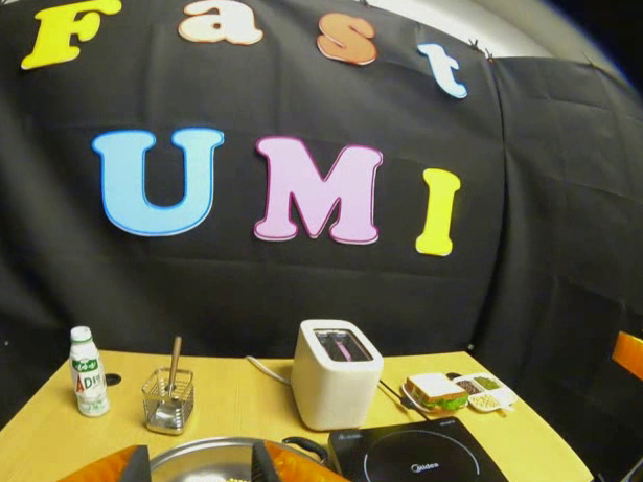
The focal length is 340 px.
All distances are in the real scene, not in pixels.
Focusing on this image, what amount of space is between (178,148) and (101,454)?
0.806 meters

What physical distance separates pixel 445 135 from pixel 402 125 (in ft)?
0.590

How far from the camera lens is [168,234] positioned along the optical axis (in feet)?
2.665

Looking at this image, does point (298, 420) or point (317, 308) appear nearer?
point (298, 420)

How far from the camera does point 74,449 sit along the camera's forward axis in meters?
0.331

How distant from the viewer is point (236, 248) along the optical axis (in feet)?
2.865

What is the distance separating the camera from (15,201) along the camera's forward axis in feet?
2.053

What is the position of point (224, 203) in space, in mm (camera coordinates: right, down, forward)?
(-246, -114, 853)

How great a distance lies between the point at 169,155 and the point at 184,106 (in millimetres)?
166

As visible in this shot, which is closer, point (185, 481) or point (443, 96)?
point (185, 481)

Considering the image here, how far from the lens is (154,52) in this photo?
748mm

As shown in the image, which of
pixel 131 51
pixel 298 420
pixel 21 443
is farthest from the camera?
pixel 131 51

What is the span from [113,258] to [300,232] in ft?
1.673

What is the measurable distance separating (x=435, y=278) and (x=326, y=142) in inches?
22.76

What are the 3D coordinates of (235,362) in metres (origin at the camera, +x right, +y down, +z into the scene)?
(-0.207, 0.348, 0.787)

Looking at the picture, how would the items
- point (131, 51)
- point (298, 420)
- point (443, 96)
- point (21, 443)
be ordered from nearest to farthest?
point (21, 443) → point (298, 420) → point (131, 51) → point (443, 96)

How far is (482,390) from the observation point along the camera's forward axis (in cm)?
71.5

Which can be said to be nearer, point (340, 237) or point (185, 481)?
point (185, 481)

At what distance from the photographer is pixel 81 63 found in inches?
26.45

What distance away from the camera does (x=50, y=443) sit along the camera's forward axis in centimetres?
31.7

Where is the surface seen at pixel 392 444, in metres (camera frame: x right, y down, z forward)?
(0.143, 0.345, 0.440)

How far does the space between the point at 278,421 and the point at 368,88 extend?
1030 millimetres

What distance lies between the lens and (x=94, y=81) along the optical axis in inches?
27.41
